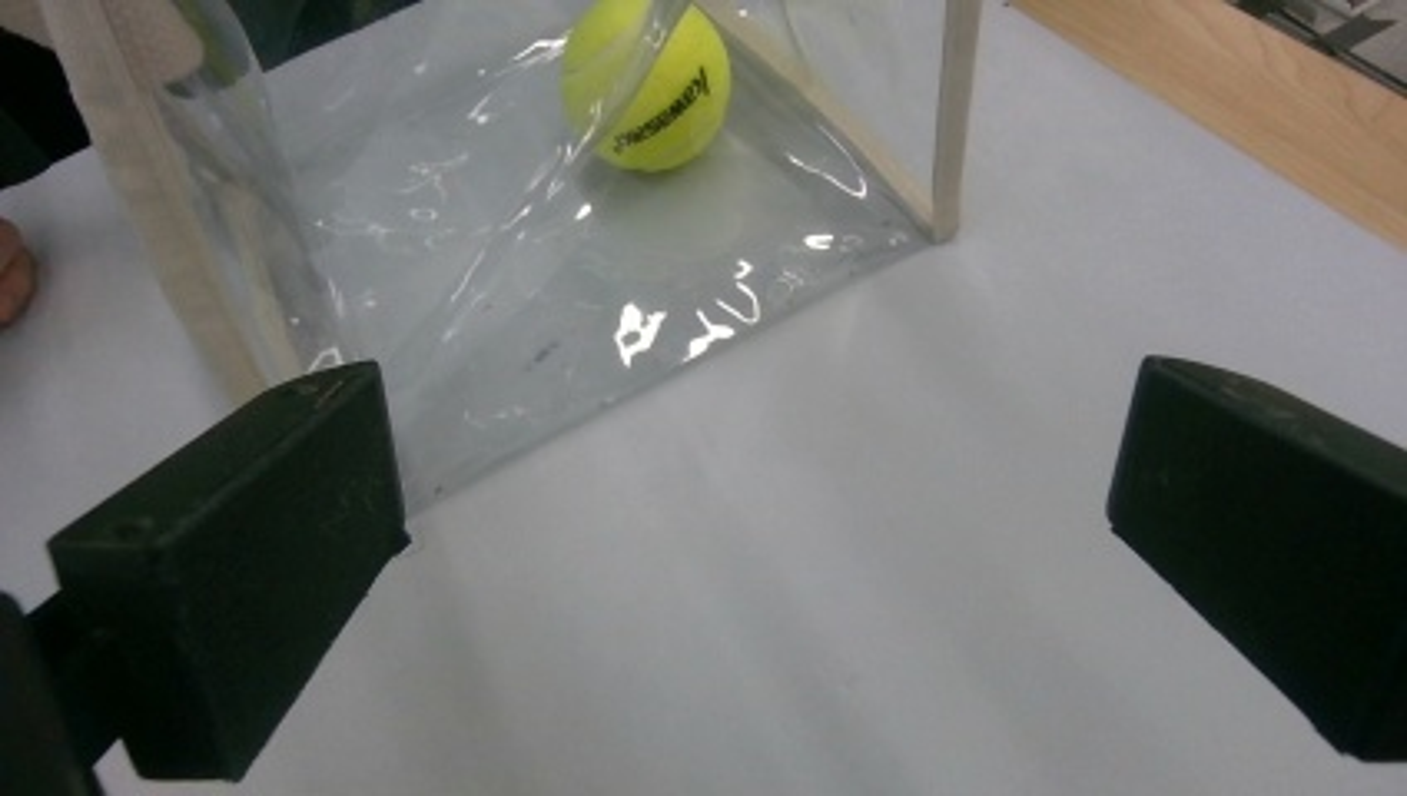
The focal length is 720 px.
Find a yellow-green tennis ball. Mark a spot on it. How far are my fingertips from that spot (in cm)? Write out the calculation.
Where the fingertips would meet: pixel (759, 439), depth ~ 11.2 cm
Yellow-green tennis ball: pixel (665, 124), depth ~ 28.3 cm
Forward = object depth - fingertip depth = 28.3 - 11.2 = 17.1 cm
Right of the fingertips ~ -2.3 cm
Down from the fingertips ~ -11.4 cm
Total distance = sqrt(forward**2 + right**2 + down**2) = sqrt(17.1**2 + (-2.3)**2 + (-11.4)**2) = 20.7 cm
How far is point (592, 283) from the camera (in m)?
0.29
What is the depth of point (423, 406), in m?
0.27
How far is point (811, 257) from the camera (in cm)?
28.3
